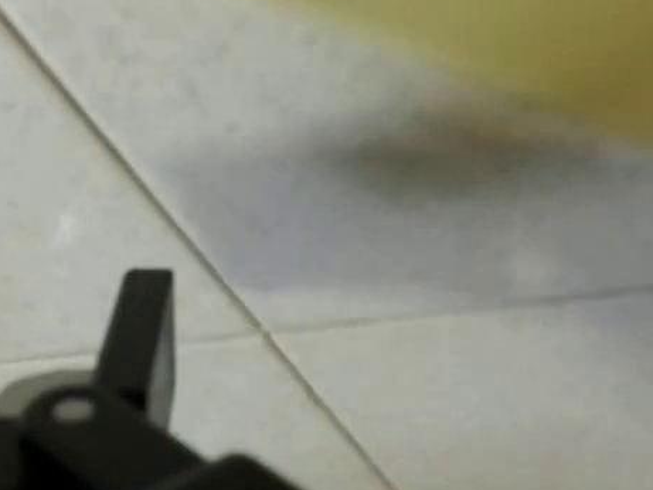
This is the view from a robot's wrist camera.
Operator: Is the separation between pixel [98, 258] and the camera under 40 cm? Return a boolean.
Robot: True
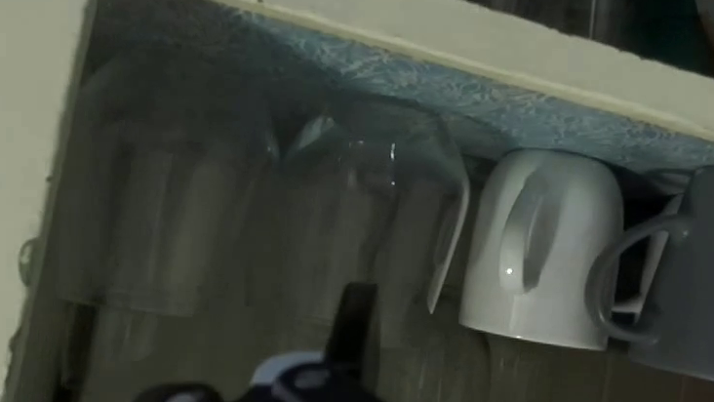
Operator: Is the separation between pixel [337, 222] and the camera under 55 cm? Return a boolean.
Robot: True
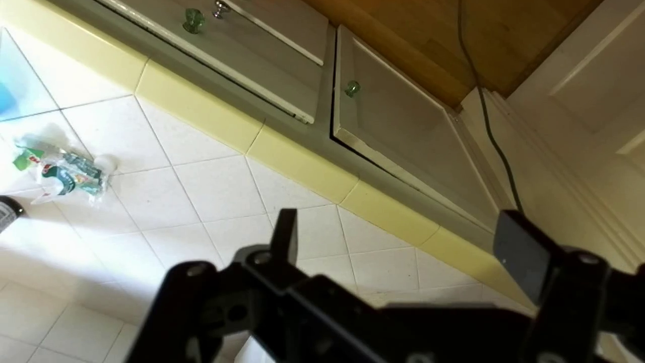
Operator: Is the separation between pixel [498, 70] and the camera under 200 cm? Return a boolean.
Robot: True
